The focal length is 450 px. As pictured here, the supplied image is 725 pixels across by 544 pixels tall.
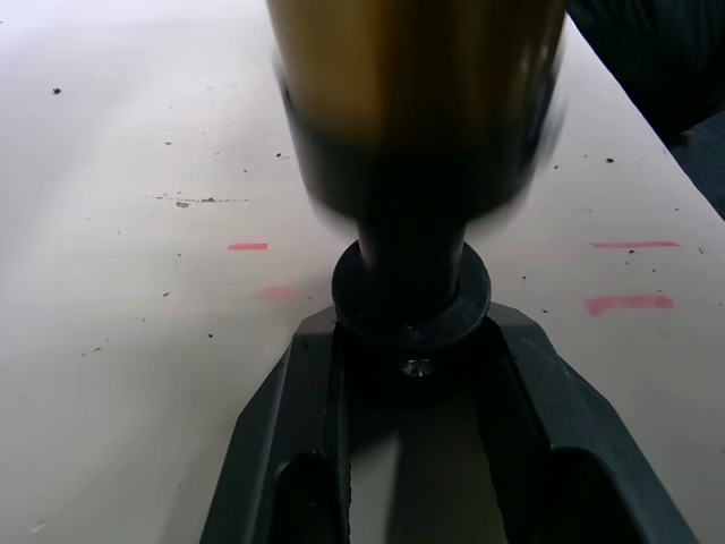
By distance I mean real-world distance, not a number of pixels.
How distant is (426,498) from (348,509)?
1.5 cm

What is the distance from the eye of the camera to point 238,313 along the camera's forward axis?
0.10 m

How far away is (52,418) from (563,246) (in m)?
0.12

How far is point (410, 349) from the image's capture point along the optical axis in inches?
2.85

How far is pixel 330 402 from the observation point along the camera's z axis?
63mm

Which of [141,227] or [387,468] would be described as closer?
[387,468]

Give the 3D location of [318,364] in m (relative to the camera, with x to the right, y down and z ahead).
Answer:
(-0.007, 0.014, 0.070)

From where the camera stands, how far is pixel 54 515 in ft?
0.25

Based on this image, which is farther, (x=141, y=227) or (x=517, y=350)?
(x=141, y=227)

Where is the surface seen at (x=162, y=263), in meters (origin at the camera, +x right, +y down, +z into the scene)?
(-0.051, -0.003, 0.114)

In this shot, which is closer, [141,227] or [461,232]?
[461,232]

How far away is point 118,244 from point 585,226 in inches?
5.04

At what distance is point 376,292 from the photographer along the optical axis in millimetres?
74

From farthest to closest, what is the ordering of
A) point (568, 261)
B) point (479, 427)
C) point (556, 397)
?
1. point (568, 261)
2. point (479, 427)
3. point (556, 397)

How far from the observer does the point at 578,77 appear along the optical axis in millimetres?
181

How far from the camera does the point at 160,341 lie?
0.321ft

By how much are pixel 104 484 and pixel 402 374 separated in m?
0.06

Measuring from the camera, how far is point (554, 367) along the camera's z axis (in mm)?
66

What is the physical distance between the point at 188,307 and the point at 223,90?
0.351 ft

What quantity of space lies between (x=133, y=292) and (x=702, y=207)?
0.524 ft

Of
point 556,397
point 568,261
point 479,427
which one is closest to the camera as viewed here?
point 556,397

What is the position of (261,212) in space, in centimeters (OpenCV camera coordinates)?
(-2.9, -1.8, 12.6)

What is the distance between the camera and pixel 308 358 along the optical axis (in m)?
0.07
